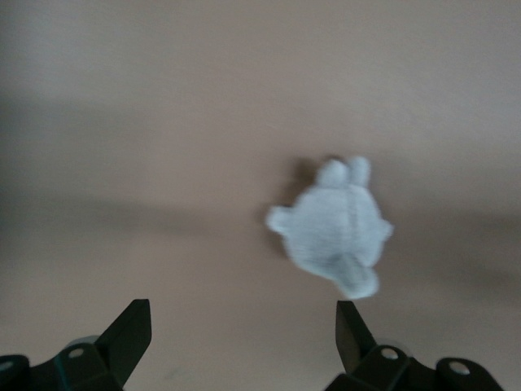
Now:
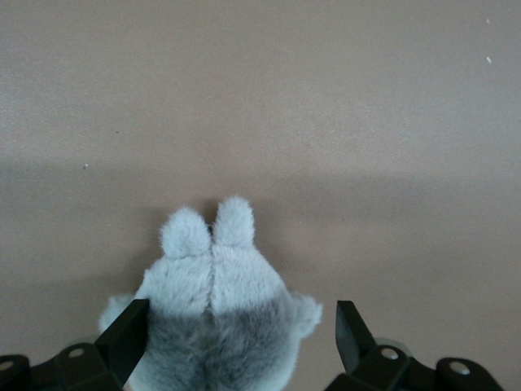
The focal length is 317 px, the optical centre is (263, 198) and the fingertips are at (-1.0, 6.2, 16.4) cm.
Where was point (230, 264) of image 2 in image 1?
[359, 195]
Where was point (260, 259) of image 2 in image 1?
[371, 195]
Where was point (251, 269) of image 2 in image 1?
[368, 199]
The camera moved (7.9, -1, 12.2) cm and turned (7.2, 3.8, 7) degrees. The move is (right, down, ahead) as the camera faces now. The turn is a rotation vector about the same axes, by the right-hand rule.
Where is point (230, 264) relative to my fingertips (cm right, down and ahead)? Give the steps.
Same point in image 1: (359, 195)
Lens distortion: small
Without the rotation = (359, 195) rotated by (-7.2, -3.8, -7) degrees = (338, 224)
Parallax in x = 338 − 230 = 108 px
Pixels from centre = 338 − 263 = 75 px
Depth = (focal length × move right − pixels from centre × move ahead) ÷ parallax = (317 × 7.9 − 75 × 12.2) ÷ 108 = (2504.3 − 915) ÷ 108 = 1589.3 ÷ 108 = 14.7 cm
Right of the camera = (x − centre x) × depth ÷ focal length = (230 − 263) × 14.7 ÷ 317 = -1.5 cm
Down from the camera = (y − centre y) × depth ÷ focal length = (264 − 198) × 14.7 ÷ 317 = 3.1 cm
Offset = (right, down, depth) − fingertips = (-1.5, 3.1, 14.7) − (-1.0, 6.2, 16.4) = (-0.5, -3.1, -1.7) cm
Between the fingers? no
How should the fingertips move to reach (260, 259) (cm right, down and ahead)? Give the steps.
Same point in image 1: (371, 195)
Lens distortion: small
Without the rotation = (371, 195) rotated by (-7.2, -3.8, -7) degrees = (350, 223)
Parallax in x = 350 − 260 = 90 px
Pixels from centre = 350 − 263 = 87 px
Depth = (focal length × move right − pixels from centre × move ahead) ÷ parallax = (317 × 7.9 − 87 × 12.2) ÷ 90 = (2504.3 − 1061.4) ÷ 90 = 1442.9 ÷ 90 = 16.0 cm
Right of the camera = (x − centre x) × depth ÷ focal length = (260 − 263) × 16.0 ÷ 317 = -0.2 cm
Down from the camera = (y − centre y) × depth ÷ focal length = (259 − 198) × 16.0 ÷ 317 = 3.1 cm
Offset = (right, down, depth) − fingertips = (-0.2, 3.1, 16.0) − (-1.0, 6.2, 16.4) = (0.8, -3.1, -0.4) cm
Between the fingers? no
